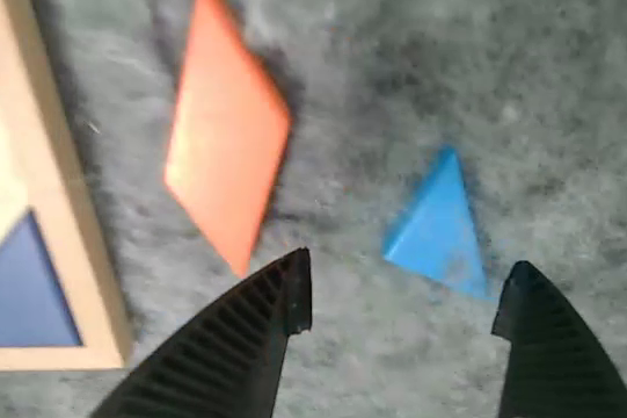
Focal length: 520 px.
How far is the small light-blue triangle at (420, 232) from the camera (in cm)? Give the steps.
Real size ≈ 2.4 cm
Endpoints: (385, 240), (472, 221)
Size in pixels = sqrt((472 - 385)^2 + (240 - 221)^2) = 89 px
Depth = focal length * real size / size in pixels = 520 * 2.4 / 89 = 14.0 cm
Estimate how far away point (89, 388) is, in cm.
17.9
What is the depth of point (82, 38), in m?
0.119
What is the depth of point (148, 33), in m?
0.117
